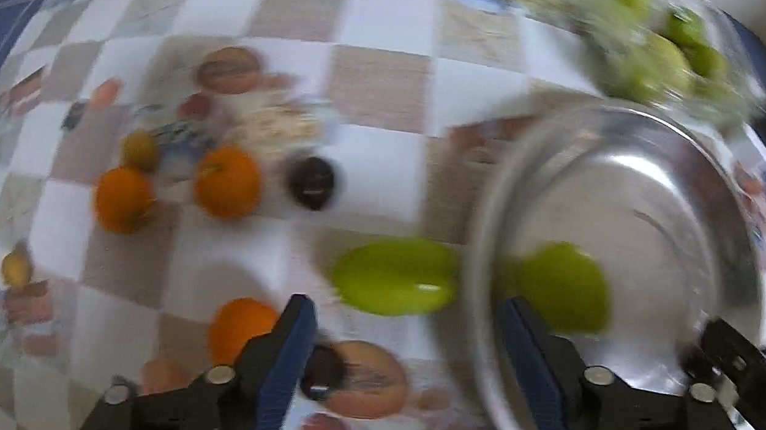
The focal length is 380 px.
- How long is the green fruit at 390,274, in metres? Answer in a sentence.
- The true length of the green fruit at 390,274, not its pixel size, is 0.056 m.
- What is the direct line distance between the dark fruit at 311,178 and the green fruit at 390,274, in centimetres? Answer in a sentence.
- A straight line from the dark fruit at 311,178 to the green fruit at 390,274 would be 6.2 cm long.
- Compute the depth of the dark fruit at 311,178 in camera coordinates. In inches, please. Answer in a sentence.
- The distance from the camera to the dark fruit at 311,178 is 7.1 in.
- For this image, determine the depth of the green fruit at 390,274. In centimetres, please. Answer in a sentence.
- In camera coordinates, the green fruit at 390,274 has a depth of 15.9 cm.
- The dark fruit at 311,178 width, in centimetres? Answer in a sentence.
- The span of the dark fruit at 311,178 from edge to edge is 2.5 cm.
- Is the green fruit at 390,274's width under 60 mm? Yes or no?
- yes
